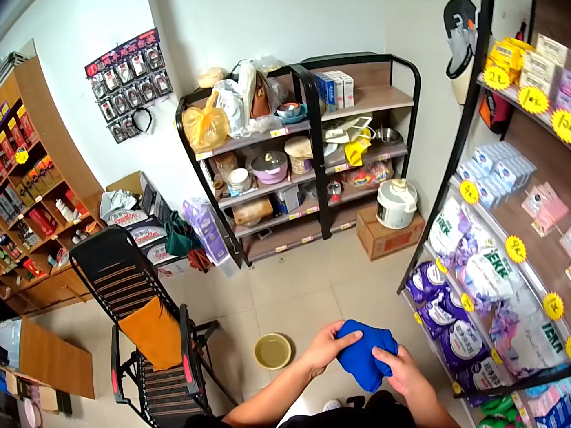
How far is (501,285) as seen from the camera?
0.68m

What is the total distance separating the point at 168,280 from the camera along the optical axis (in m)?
2.06

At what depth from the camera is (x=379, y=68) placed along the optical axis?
138.7cm

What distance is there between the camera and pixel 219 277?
201.8 centimetres

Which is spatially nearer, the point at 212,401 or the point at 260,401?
the point at 260,401

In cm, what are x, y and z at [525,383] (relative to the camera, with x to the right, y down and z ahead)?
(106.4, 79.9, 52.3)

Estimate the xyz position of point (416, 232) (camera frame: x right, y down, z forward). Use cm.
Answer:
(100.3, 14.3, 173.7)

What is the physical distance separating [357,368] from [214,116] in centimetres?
119.3

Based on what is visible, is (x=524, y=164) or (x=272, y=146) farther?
(x=272, y=146)

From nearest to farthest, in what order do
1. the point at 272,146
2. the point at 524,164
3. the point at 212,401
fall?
the point at 524,164 → the point at 212,401 → the point at 272,146

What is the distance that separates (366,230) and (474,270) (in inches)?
39.29

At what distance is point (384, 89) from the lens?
1504 mm

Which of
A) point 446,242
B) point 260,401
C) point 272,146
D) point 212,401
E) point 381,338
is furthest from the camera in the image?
point 272,146

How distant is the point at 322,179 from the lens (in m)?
1.60

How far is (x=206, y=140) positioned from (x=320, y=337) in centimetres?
106.0

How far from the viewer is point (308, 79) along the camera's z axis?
3.785 ft

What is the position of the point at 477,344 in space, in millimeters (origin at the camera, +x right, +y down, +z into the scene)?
(1070, 763, 965)

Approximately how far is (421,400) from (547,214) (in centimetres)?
75.0

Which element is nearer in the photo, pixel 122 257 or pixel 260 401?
pixel 260 401

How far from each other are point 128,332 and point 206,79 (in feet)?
5.05

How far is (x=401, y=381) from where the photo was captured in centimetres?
37.1

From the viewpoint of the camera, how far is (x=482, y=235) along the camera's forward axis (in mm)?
767

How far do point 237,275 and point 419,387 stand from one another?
1787 mm
